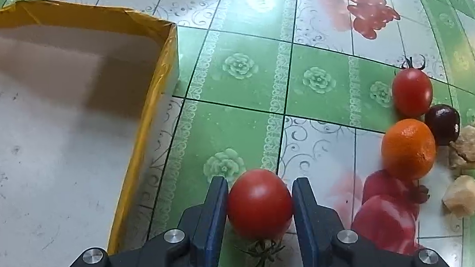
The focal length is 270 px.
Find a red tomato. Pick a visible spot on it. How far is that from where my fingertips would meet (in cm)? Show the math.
Where the fingertips would meet: pixel (258, 192), depth ≈ 13.1 cm
Red tomato: pixel (260, 208), depth ≈ 10.7 cm
Ahead = object depth - fingertip depth = 10.7 - 13.1 = -2.4 cm
Right of the fingertips ≈ 0.1 cm
Down from the fingertips ≈ 0.1 cm
Distance = sqrt(ahead^2 + right^2 + down^2) = sqrt((-2.4)^2 + 0.1^2 + 0.1^2) = 2.4 cm
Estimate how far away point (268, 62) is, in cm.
18.0
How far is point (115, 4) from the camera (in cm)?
17.6
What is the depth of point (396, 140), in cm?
14.0
